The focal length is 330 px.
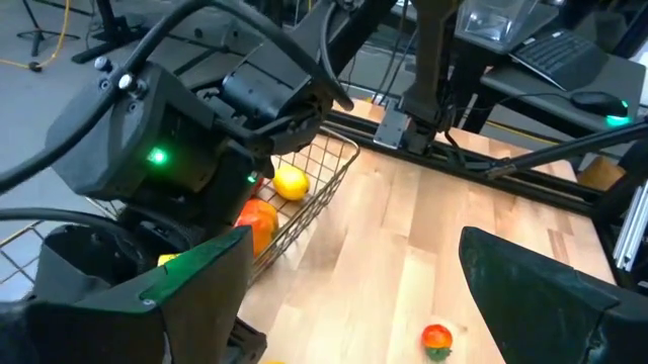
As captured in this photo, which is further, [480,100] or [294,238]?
[480,100]

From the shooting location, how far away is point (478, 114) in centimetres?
94.6

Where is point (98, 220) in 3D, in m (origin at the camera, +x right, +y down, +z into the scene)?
(-0.136, 0.021, 0.193)

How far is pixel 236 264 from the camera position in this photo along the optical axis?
9.4 cm

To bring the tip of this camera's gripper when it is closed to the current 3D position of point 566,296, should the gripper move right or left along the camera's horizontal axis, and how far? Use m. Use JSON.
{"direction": "right", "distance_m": 0.037}

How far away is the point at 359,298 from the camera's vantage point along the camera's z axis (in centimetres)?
43.3

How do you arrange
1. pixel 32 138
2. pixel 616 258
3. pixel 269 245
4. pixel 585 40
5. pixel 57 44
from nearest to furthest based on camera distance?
pixel 269 245
pixel 616 258
pixel 585 40
pixel 32 138
pixel 57 44

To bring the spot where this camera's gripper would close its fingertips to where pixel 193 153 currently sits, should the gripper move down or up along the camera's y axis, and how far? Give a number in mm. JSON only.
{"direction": "up", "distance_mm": 38}

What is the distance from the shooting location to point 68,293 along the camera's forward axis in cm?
17.8

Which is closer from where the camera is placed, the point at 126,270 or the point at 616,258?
the point at 126,270

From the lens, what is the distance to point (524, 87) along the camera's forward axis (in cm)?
85.0

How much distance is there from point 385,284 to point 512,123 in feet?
2.63

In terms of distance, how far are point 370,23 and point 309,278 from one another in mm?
320

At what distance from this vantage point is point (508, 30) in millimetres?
894

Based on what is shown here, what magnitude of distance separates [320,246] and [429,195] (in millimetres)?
237

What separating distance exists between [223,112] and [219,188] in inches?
2.20

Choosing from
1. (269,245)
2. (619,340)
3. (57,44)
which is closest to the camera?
(619,340)

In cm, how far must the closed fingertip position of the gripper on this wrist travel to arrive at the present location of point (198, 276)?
5.3

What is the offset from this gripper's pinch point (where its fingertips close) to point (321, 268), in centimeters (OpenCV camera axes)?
(-1.8, 9.7, 34.8)

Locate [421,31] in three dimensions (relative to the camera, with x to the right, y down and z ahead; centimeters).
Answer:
(12.3, -19.9, 42.1)

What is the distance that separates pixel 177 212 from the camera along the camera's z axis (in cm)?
20.1

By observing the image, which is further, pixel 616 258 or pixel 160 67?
pixel 616 258

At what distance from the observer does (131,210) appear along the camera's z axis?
0.19m

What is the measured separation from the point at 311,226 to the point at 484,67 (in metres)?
0.68

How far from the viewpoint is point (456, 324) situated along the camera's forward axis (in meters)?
0.42

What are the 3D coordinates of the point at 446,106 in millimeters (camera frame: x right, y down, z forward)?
(201, -133, 551)

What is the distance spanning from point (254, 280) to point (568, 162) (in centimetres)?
71.9
